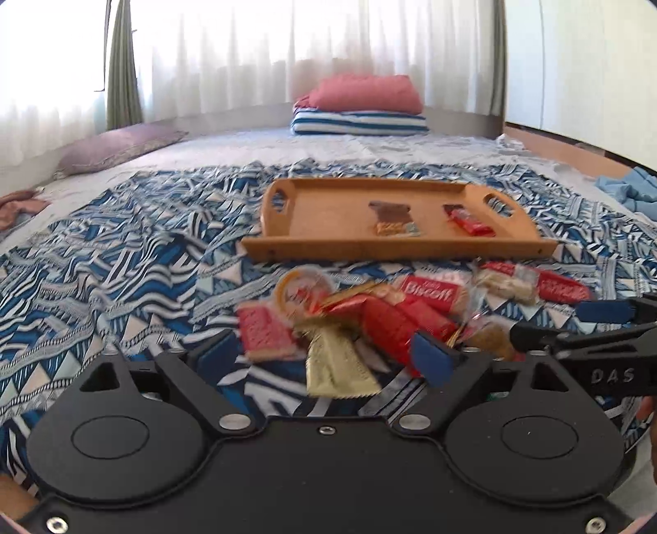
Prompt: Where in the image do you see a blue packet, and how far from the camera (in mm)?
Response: I'd need a view that shows the blue packet, and this one doesn't.

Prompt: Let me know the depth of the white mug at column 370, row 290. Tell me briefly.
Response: I can't tell, because I don't see any white mug.

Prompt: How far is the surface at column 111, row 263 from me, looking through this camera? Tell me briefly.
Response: Estimated at 308 millimeters.

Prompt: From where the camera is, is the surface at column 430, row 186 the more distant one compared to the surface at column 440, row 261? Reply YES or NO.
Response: YES

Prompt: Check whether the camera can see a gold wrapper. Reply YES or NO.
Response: YES

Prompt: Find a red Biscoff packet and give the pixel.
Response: column 431, row 294

